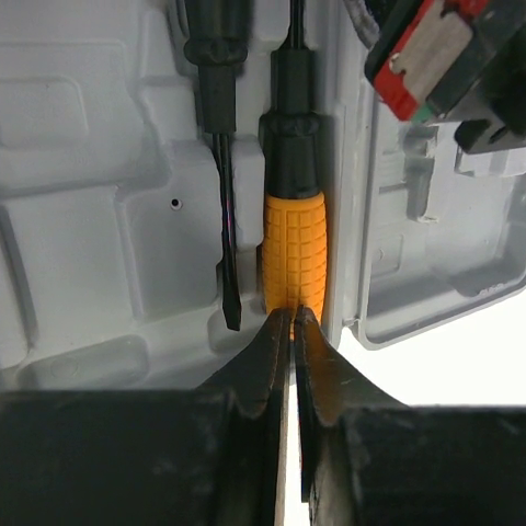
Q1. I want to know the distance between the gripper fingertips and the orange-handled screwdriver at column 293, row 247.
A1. 0.024 metres.

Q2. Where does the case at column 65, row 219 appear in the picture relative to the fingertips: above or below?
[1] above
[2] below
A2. 1

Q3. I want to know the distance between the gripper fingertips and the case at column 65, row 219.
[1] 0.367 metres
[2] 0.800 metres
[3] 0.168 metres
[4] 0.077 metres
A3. 4

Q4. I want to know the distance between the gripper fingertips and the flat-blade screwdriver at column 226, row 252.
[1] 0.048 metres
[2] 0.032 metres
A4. 2

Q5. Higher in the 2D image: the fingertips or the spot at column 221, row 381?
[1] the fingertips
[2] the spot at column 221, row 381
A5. 1

